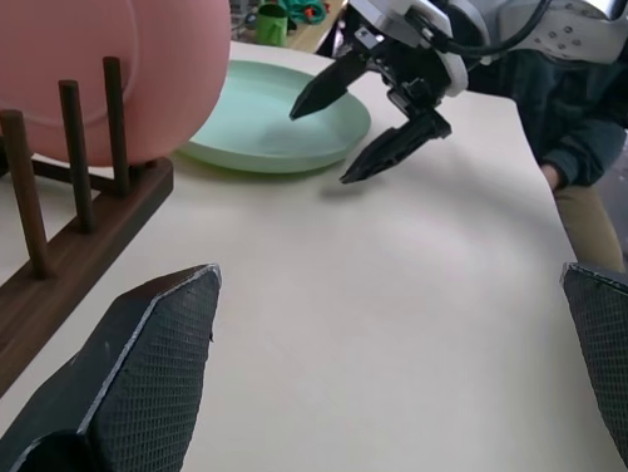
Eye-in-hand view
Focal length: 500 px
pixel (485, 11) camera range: 32 cm
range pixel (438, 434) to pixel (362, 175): 20 cm
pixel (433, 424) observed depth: 22 cm
